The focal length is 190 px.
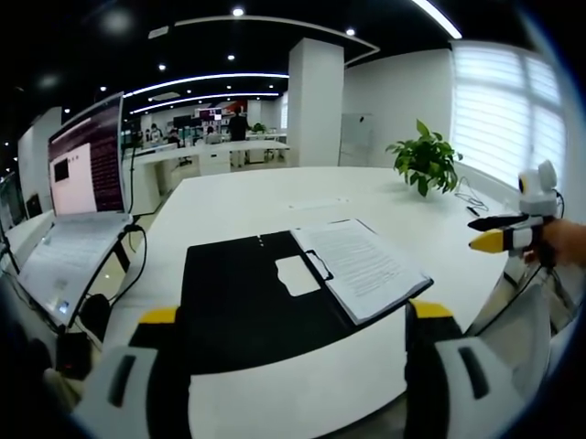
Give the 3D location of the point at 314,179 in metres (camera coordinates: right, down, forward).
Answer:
(0.099, -0.200, 0.966)

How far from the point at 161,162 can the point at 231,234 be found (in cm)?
298.2

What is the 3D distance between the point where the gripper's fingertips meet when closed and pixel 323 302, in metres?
0.212

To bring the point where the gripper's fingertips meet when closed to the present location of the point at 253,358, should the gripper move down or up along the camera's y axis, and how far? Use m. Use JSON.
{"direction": "down", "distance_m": 0.132}

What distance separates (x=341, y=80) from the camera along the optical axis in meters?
2.450

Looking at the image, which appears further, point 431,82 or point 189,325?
point 431,82

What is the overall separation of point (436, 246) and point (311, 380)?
0.487 meters

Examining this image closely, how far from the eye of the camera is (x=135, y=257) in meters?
0.363

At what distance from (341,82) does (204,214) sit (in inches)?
121.27

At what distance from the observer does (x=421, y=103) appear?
194.3cm

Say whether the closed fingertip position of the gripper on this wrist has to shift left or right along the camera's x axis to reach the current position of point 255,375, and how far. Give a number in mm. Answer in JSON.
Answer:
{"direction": "left", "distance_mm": 54}

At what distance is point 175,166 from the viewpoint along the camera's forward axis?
14.884ft

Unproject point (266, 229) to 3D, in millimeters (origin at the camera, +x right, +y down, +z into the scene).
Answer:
(-76, 28, 516)

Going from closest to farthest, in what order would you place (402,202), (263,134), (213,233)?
(213,233), (402,202), (263,134)

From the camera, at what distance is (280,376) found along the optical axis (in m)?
0.186

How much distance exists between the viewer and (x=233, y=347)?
0.720 feet

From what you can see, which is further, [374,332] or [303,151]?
[303,151]

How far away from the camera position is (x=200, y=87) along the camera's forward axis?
4.674 metres

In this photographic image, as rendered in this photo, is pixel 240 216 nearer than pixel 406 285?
No

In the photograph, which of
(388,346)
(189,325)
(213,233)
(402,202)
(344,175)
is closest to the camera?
(388,346)

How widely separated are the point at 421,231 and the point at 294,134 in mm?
2742

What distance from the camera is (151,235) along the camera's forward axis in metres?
0.457

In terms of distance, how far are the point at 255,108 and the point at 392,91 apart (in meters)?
5.311

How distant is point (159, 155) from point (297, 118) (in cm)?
222.0

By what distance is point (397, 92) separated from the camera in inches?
89.66

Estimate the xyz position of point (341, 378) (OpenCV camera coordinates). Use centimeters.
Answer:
(6.0, 20.7, 18.1)

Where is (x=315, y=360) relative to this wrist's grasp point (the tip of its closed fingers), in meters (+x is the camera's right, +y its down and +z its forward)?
(0.024, 0.134, 0.092)
